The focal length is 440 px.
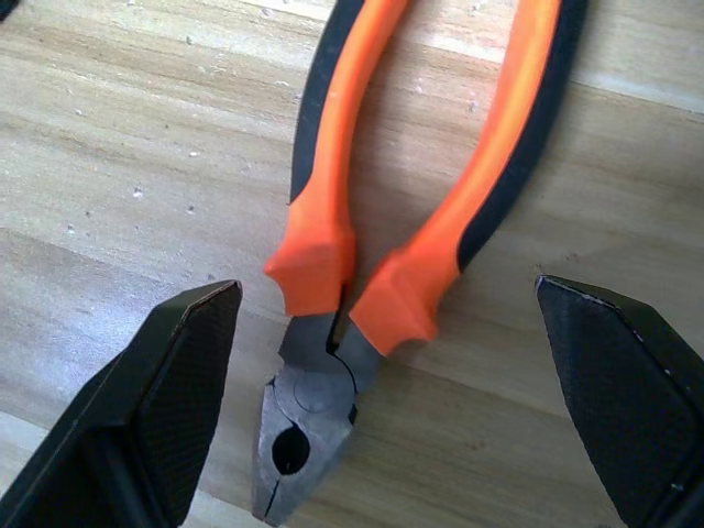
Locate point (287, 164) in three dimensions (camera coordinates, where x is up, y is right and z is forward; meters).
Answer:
(0.026, -0.016, 0.117)

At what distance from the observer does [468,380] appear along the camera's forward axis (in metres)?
0.111

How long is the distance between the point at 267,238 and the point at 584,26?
9.3cm

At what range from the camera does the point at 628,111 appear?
0.103 metres

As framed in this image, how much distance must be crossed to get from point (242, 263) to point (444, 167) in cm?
5.9

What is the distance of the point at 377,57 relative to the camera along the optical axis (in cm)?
10.1

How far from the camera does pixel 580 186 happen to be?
10.6 centimetres

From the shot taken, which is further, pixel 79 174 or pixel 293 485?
pixel 79 174

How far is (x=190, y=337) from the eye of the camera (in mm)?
72

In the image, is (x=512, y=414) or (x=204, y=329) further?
(x=512, y=414)

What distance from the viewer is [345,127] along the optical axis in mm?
97

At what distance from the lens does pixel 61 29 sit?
0.124m

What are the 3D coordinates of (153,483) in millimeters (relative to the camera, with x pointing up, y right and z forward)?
(-31, -28, 61)

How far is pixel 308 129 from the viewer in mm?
97

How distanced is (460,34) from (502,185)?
0.041 metres

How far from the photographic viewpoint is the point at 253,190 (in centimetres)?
11.8

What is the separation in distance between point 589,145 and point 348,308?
70 millimetres

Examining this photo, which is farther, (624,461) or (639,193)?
(639,193)

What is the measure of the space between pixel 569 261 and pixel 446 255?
3.6 cm

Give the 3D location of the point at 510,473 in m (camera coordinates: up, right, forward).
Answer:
(-0.055, 0.042, 0.111)

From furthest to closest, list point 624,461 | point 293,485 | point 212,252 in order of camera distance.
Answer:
1. point 212,252
2. point 293,485
3. point 624,461

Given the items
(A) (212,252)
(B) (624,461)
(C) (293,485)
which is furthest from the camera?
(A) (212,252)

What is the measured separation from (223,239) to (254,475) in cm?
6.1
